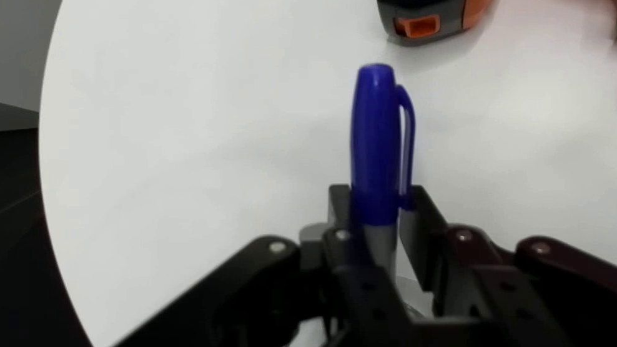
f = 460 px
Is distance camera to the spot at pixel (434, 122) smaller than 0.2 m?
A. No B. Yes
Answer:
A.
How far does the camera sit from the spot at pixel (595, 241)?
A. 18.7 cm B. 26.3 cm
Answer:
B.
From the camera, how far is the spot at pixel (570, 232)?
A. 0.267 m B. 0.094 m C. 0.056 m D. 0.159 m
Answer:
A.
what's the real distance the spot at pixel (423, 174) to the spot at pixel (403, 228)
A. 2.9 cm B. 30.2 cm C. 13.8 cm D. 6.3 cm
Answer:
C.
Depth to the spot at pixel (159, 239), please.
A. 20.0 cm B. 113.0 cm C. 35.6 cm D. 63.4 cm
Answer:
C.
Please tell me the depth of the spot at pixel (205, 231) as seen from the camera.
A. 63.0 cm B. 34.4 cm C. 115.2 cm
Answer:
B.
